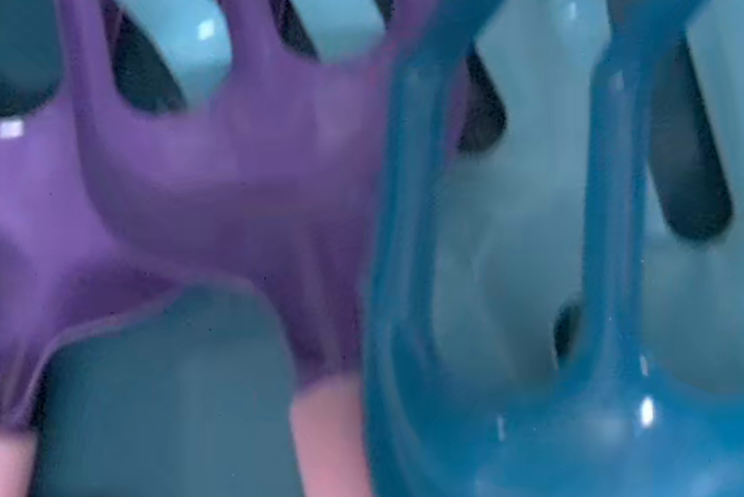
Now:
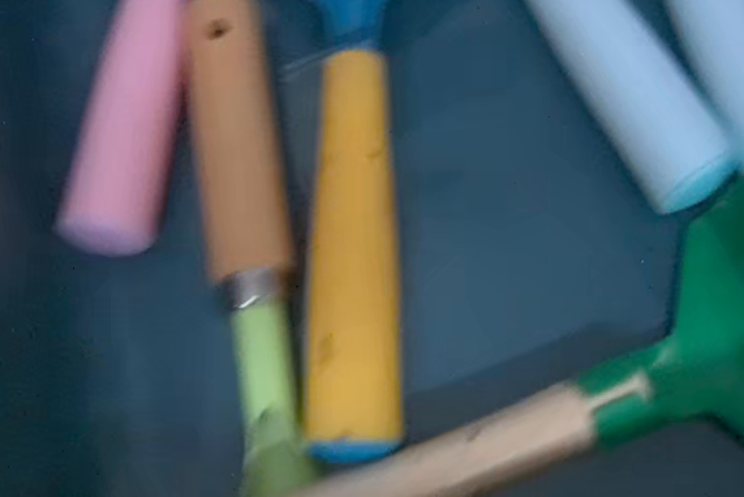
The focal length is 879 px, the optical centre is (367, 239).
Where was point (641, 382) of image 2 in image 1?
out of view
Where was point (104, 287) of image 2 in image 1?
out of view
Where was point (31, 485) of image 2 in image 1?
out of view
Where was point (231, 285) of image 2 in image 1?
out of view
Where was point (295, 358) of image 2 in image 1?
out of view
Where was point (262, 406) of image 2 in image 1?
out of view
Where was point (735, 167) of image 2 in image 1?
out of view
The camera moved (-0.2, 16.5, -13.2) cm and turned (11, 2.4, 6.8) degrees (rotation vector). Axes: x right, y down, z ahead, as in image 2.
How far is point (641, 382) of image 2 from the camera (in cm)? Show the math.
In image 1: out of view, so can't triangulate
Estimated depth ≈ 22.1 cm
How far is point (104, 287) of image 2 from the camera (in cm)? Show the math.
In image 1: out of view, so can't triangulate
Estimated depth ≈ 25.5 cm
